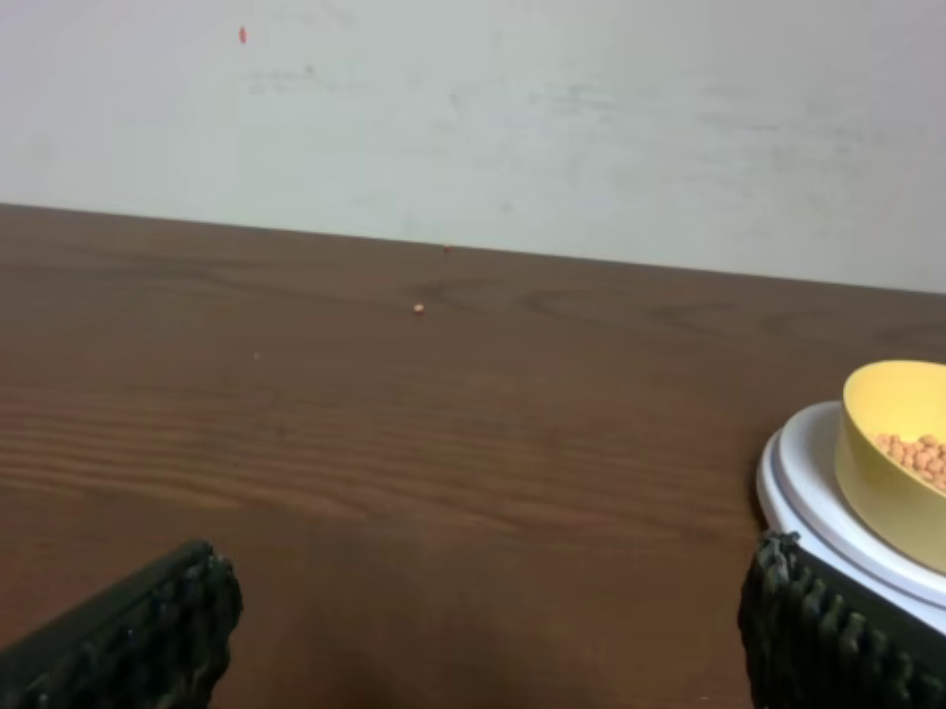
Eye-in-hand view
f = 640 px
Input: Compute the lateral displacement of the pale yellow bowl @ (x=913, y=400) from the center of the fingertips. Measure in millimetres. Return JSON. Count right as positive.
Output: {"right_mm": 220}
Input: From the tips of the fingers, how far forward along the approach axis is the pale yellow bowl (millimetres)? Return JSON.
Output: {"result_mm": 220}
